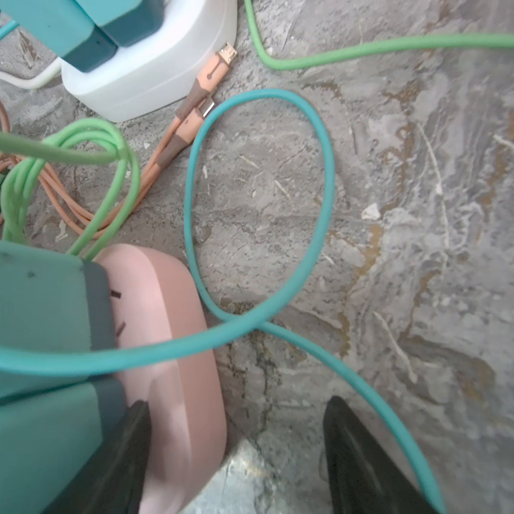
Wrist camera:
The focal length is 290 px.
Operator: From the camera's view, can you rule out the white power strip near (148, 76) being to the left of the teal plug near (34, 298)?
1) yes
2) no
Robot: 1)
Operator: Which side of the gripper, from the camera's view, would an incorrect description put the teal plug near (34, 298) on, left or right?
1) left
2) right
Robot: 2)
Operator: If the white power strip near (148, 76) were perfectly sharp in this shot, would any blur on the teal plug near (34, 298) come from it being in front of the focus or behind the focus?
1) in front of the focus
2) behind the focus
Robot: 1)
Operator: Going from the bottom of the image toward the top, which do you get to later: the teal plug near (34, 298) or the white power strip near (148, 76)?
1) the teal plug
2) the white power strip
Robot: 2)
Operator: If you cropped rows off the top of the photo one at a time, which of the teal plug near (34, 298) or the white power strip near (148, 76) would disappear first?
1) the white power strip
2) the teal plug
Robot: 1)
